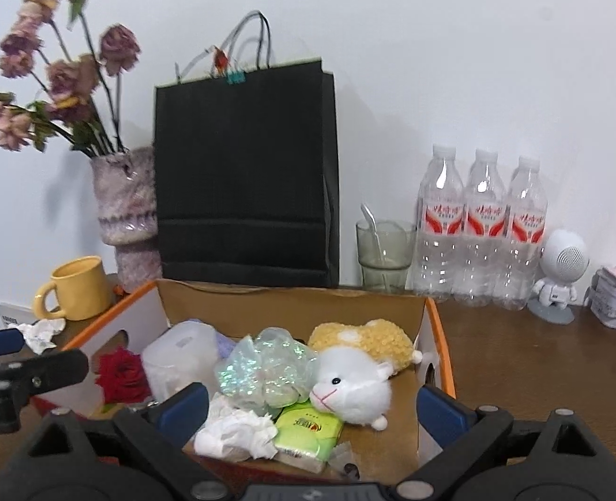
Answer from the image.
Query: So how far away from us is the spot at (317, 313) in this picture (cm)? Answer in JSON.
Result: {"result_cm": 38.2}
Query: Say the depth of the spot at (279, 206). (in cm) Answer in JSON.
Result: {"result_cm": 44.1}
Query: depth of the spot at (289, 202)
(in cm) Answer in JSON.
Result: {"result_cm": 43.5}
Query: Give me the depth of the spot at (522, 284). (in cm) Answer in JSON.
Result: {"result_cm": 45.7}
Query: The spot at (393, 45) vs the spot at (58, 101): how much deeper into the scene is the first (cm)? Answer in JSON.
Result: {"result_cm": 8.9}
